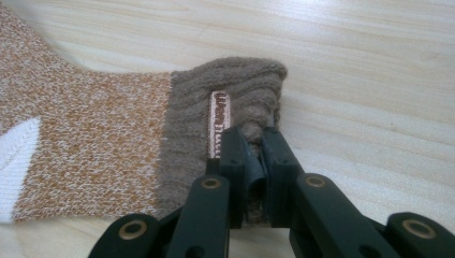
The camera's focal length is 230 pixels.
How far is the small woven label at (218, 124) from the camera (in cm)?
11.0
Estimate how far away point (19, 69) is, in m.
0.174
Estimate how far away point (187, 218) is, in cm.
5.6
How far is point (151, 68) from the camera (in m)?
0.165
